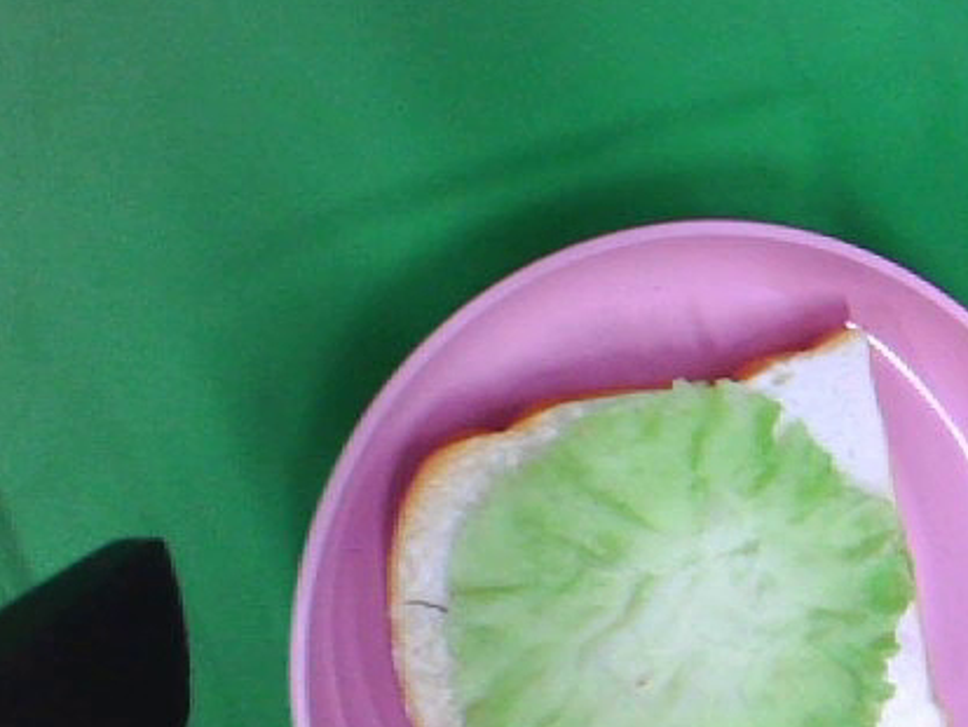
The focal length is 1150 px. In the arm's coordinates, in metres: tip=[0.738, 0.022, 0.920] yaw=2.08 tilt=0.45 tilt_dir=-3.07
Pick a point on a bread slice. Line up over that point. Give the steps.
Bread slice: pixel (823, 385)
Spot straight below the gripper: (498, 467)
Offset right in the image ≈ 0.085 m
Offset up in the image ≈ 0.020 m
Image right, in the arm's axes = (cos(yaw), sin(yaw)) = (cos(2.08), sin(2.08)) = (-0.487, 0.873)
Image up, in the arm's axes = (-sin(yaw), cos(yaw)) = (-0.873, -0.487)
Move = offset right × image right + offset up × image up = 0.085 × (-0.487, 0.873) + 0.020 × (-0.873, -0.487) = (-0.059, 0.064) m
Target = tip + move = (0.738, 0.022) + (-0.059, 0.064) = (0.679, 0.086) m
Distance to move = √((-0.059)² + 0.064²) = 0.087 m
Lined up already (within 0.02 m)? 0.087 ≥ 0.02, so no
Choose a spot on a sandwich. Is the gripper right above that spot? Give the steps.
Sandwich: pixel (657, 608)
Spot straight below the gripper: (498, 467)
Offset right in the image ≈ 0.039 m
Offset up in the image ≈ -0.034 m
Image right, in the arm's axes = (cos(yaw), sin(yaw)) = (cos(2.08), sin(2.08)) = (-0.487, 0.873)
Image up, in the arm's axes = (-sin(yaw), cos(yaw)) = (-0.873, -0.487)
Move = offset right × image right + offset up × image up = 0.039 × (-0.487, 0.873) + (-0.034) × (-0.873, -0.487) = (0.011, 0.051) m
Target = tip + move = (0.738, 0.022) + (0.011, 0.051) = (0.749, 0.073) m
Distance to move = √(0.011² + 0.051²) = 0.052 m
Lined up (within 0.02 m)? 0.052 ≥ 0.02, so no
